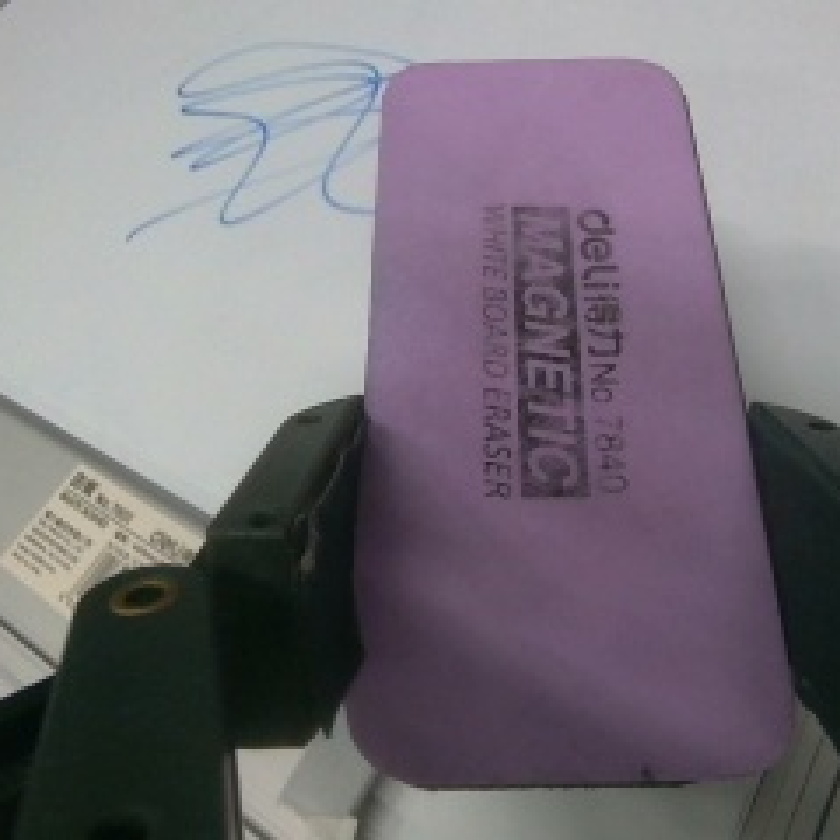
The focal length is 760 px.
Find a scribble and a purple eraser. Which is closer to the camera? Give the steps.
Scribble: at (281, 96), depth ~ 26.5 cm
Purple eraser: at (575, 663), depth ~ 8.4 cm
Compare the depths: 8.4 < 26.5
Closer to the camera: purple eraser
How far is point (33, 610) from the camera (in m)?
0.180
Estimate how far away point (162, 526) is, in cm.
18.0
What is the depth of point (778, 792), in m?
0.130
